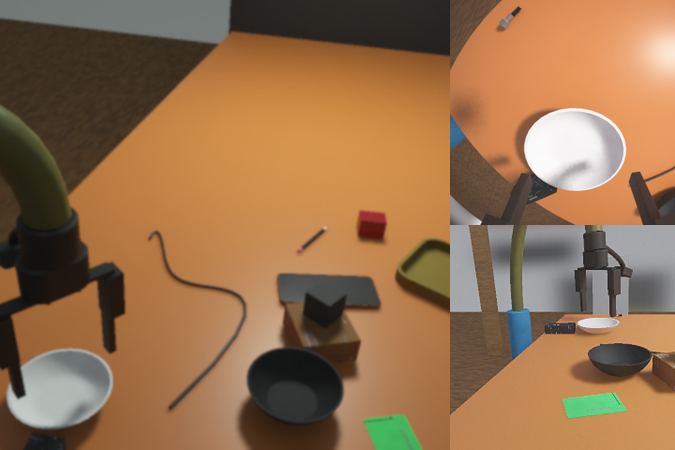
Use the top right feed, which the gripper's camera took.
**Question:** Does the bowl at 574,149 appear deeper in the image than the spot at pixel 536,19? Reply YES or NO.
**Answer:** YES.

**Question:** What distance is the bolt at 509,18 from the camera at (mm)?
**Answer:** Somewhere near 119 mm.

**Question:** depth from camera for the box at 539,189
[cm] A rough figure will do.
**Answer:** 17 cm or so.

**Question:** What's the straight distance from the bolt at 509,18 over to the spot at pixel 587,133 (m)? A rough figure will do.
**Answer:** Somewhere around 0.17 m.

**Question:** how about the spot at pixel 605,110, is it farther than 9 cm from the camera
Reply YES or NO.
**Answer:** YES.

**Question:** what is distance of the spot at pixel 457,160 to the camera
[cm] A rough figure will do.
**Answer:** 150 cm from the camera.

